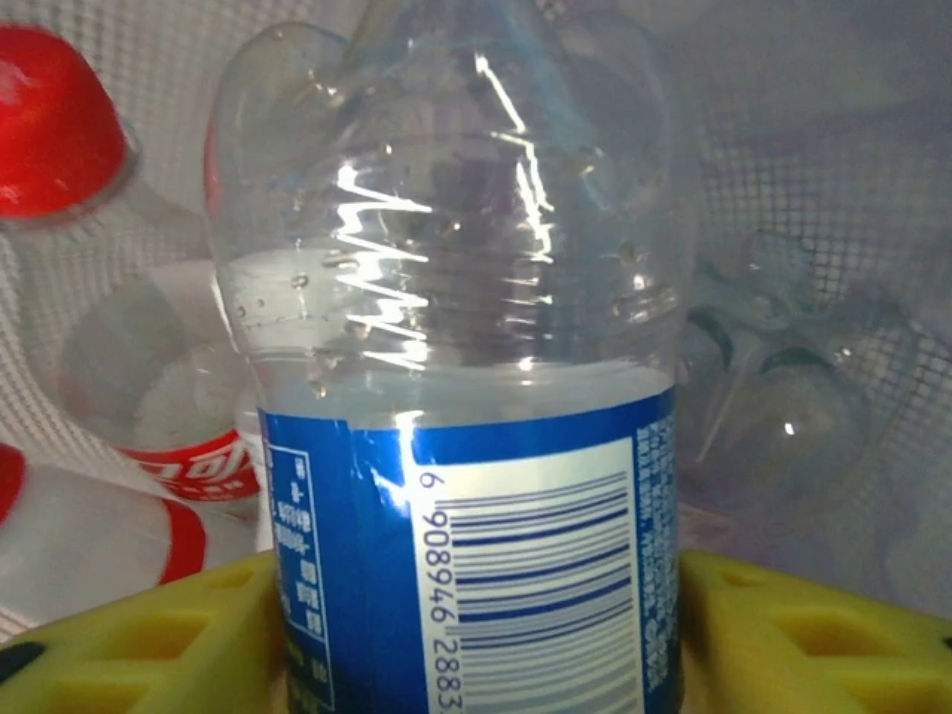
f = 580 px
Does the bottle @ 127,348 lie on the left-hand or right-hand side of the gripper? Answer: left
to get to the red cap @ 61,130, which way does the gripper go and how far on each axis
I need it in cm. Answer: 7.0 to the left, 6.5 up, 3.3 forward
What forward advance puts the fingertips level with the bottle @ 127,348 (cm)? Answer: 5.3
